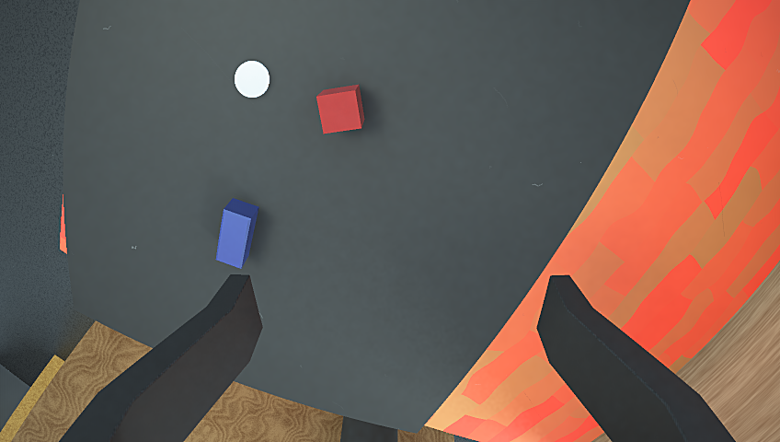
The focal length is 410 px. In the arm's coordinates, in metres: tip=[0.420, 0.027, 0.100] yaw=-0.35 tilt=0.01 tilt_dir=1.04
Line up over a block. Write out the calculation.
Block: pixel (340, 109)
Spot straight below the gripper: (399, 154)
Offset right in the picture: about -0.035 m
Offset up in the picture: about 0.037 m
Picture right, in the arm's axes = (cos(yaw), sin(yaw)) = (cos(-0.35), sin(-0.35)) = (0.939, -0.343)
Picture up, in the arm's axes = (-sin(yaw), cos(yaw)) = (0.343, 0.939)
Move = offset right * picture right + offset up * picture up = -0.035 * (0.939, -0.343) + 0.037 * (0.343, 0.939) = (-0.020, 0.047) m
Target = tip + move = (0.420, 0.027) + (-0.020, 0.047) = (0.400, 0.074) m
Distance to move = sqrt((-0.020)^2 + 0.047^2) = 0.051 m
Lined up before moving (within 0.02 m)? 0.051 >= 0.02, so no
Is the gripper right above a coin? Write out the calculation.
Coin: pixel (252, 78)
Spot straight below the gripper: (399, 154)
Offset right in the picture: about -0.096 m
Offset up in the picture: about 0.056 m
Picture right, in the arm's axes = (cos(yaw), sin(yaw)) = (cos(-0.35), sin(-0.35)) = (0.939, -0.343)
Picture up, in the arm's axes = (-sin(yaw), cos(yaw)) = (0.343, 0.939)
Move = offset right * picture right + offset up * picture up = -0.096 * (0.939, -0.343) + 0.056 * (0.343, 0.939) = (-0.071, 0.086) m
Target = tip + move = (0.420, 0.027) + (-0.071, 0.086) = (0.349, 0.113) m
Distance to move = sqrt((-0.071)^2 + 0.086^2) = 0.112 m
Lined up (within 0.02 m)? 0.112 >= 0.02, so no
